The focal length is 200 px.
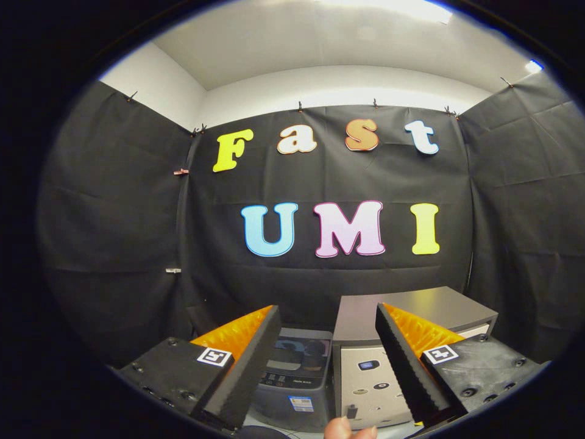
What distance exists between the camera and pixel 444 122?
87.2 cm

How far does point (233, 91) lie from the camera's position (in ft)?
4.635

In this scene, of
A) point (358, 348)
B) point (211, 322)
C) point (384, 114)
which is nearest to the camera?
point (358, 348)

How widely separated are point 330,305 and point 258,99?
5.617 ft

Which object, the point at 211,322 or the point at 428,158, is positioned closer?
the point at 428,158

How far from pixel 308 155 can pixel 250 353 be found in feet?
3.658

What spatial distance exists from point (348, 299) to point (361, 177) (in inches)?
27.98

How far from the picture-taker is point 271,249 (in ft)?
3.416

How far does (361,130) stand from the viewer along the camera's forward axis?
1019 millimetres

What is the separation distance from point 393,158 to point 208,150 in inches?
48.21

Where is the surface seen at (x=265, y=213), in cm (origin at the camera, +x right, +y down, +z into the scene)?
(-14.5, -3.6, 107.9)

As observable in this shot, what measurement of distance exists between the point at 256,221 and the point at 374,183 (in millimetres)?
668

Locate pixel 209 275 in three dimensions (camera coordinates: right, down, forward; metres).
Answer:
(-0.531, 0.386, 1.125)

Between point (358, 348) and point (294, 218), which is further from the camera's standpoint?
point (294, 218)

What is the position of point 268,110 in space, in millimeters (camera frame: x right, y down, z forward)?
(-213, -895, 1241)

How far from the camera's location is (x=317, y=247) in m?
0.985

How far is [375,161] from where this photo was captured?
0.973 meters

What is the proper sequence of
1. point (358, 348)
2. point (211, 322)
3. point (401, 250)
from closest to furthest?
point (358, 348) < point (401, 250) < point (211, 322)

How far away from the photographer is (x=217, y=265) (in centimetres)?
111.5

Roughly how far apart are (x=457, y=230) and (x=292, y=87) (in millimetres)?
1607

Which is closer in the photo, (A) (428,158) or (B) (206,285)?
(A) (428,158)

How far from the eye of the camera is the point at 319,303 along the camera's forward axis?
3.077 feet

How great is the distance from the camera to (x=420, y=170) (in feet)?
2.945
